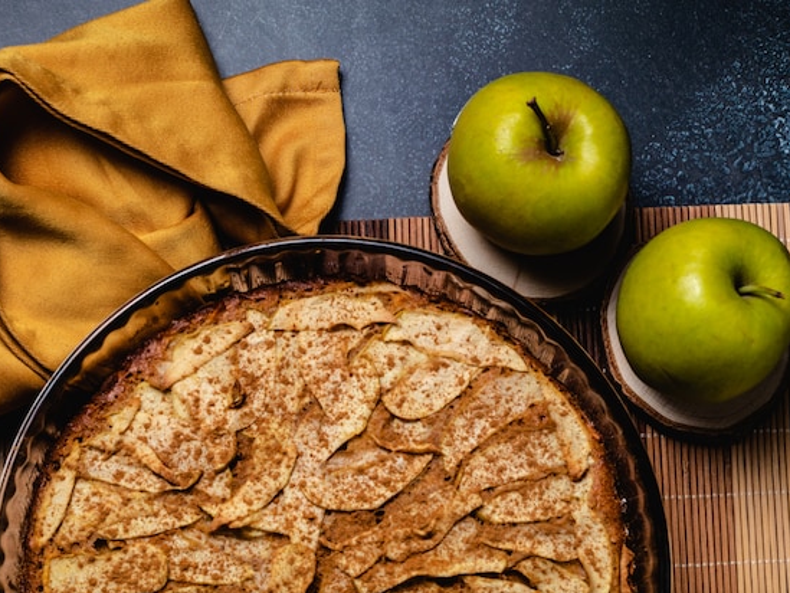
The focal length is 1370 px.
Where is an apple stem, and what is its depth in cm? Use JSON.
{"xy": [547, 130], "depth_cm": 56.1}
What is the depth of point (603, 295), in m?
0.618
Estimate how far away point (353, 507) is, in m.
0.560
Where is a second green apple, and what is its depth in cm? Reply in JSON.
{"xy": [538, 163], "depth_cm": 55.6}
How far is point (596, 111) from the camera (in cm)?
56.6
